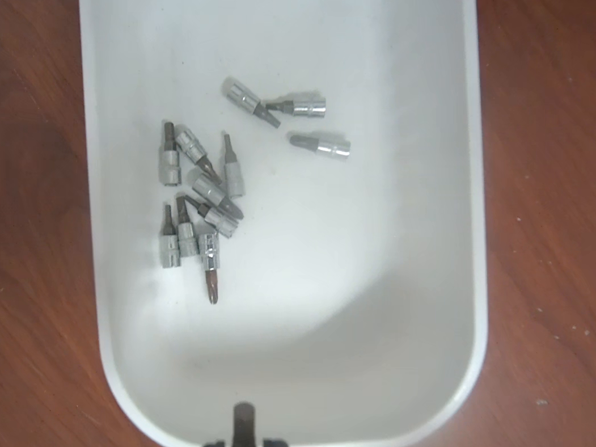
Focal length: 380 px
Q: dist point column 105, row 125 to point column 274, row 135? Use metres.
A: Roughly 0.098 m.
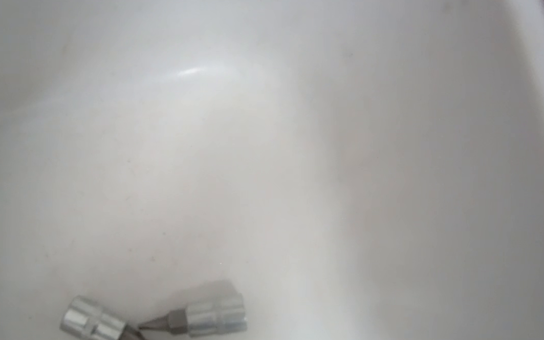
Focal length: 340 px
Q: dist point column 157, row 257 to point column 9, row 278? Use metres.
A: Roughly 0.049 m.
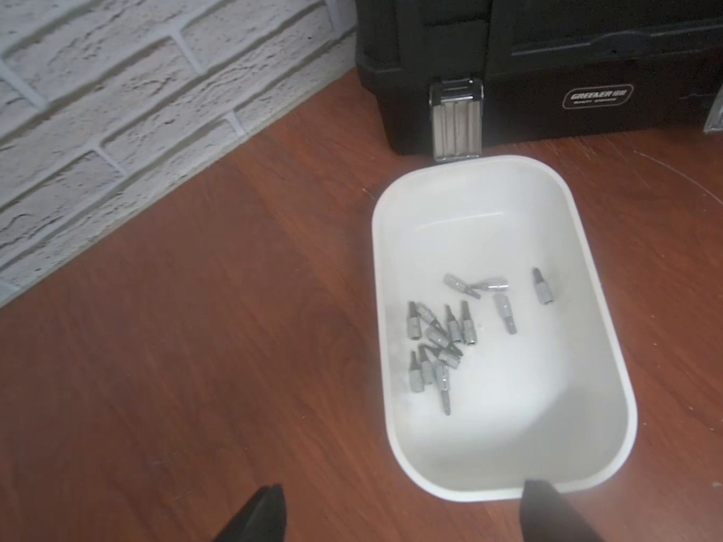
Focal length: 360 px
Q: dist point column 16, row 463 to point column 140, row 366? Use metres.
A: Roughly 0.139 m.
